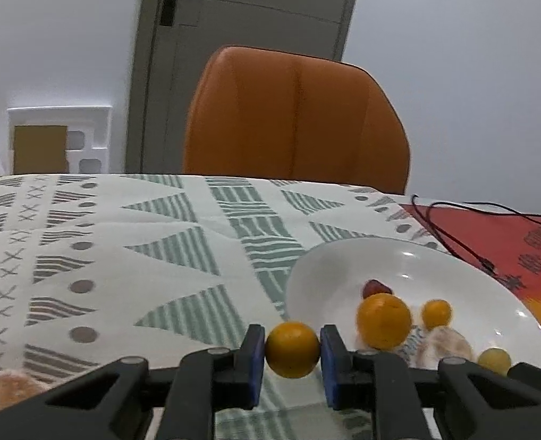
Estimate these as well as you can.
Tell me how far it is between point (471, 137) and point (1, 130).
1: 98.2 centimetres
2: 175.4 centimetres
2
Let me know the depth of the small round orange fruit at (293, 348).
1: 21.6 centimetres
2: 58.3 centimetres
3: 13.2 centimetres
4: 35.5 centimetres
3
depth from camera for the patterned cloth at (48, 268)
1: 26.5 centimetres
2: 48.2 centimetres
1
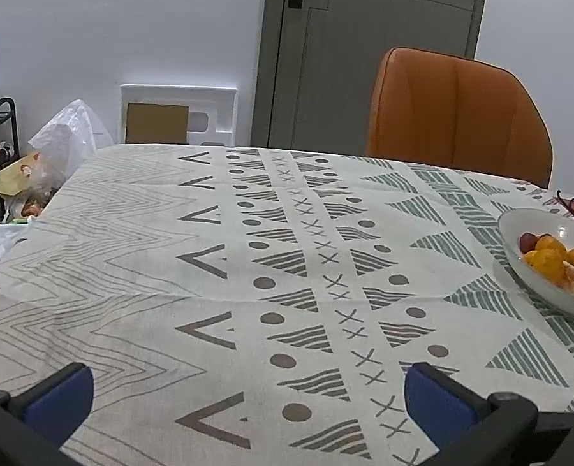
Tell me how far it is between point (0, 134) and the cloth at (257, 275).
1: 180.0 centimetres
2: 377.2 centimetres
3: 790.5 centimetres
1
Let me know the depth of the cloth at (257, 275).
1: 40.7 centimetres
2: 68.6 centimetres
1
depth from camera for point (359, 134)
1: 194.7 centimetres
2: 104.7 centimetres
1
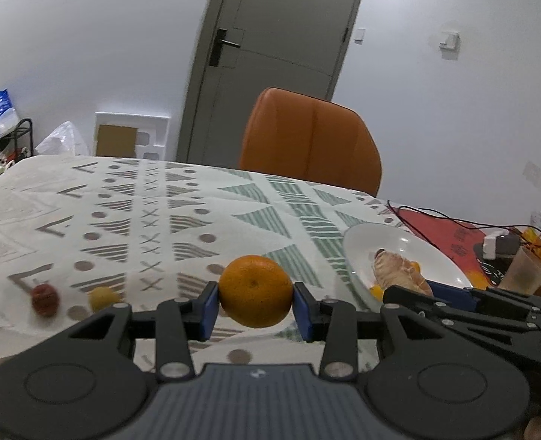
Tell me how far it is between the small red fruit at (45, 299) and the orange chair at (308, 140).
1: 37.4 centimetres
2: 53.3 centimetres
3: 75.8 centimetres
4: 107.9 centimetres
3
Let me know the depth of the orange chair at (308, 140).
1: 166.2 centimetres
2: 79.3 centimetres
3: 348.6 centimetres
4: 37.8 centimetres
2
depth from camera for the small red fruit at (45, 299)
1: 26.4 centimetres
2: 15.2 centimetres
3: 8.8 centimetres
2
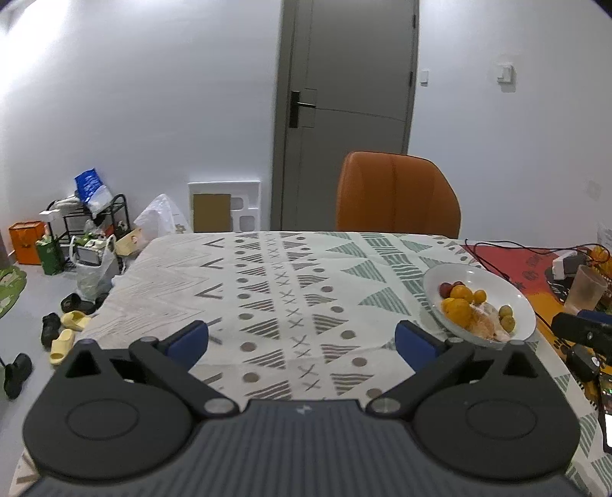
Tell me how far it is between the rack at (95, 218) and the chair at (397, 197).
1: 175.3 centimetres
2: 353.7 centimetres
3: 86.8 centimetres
1
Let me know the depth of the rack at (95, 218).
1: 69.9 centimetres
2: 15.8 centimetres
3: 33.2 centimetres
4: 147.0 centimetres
4
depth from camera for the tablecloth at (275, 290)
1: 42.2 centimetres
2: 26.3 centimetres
1
